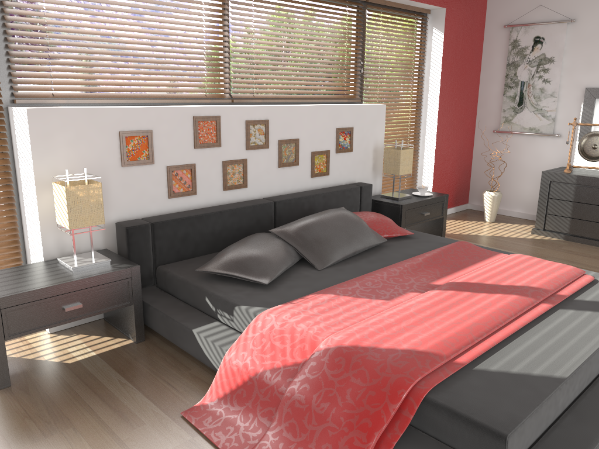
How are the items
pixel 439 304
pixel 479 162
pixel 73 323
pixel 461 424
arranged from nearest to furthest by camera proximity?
pixel 461 424 → pixel 439 304 → pixel 73 323 → pixel 479 162

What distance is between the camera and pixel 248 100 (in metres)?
3.80

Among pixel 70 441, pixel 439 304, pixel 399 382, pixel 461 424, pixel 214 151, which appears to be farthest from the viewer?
pixel 214 151

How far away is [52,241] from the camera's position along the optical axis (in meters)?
2.77

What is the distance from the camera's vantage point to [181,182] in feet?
10.6

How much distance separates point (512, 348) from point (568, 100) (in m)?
3.92

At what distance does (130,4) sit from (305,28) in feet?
4.77

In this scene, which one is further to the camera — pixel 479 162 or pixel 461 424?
pixel 479 162

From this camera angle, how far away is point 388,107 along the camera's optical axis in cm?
498

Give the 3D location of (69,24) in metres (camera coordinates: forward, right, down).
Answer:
(2.88, -1.28, -1.11)

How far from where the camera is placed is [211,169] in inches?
133

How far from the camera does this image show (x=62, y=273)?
8.30 ft

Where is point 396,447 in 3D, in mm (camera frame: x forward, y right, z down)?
(1668, 313, 718)

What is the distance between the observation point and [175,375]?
2428mm

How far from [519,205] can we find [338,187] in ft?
8.49

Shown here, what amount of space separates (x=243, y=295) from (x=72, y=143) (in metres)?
1.22

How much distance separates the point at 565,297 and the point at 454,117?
3.32 metres

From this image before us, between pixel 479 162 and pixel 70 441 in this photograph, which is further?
pixel 479 162

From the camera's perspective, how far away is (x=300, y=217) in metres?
3.77

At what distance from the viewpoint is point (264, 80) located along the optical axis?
12.8ft

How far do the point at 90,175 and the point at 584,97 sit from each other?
4.57 metres

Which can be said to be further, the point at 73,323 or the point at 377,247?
the point at 377,247

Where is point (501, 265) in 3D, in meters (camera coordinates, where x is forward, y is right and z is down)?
(2.92, 1.14, 0.23)
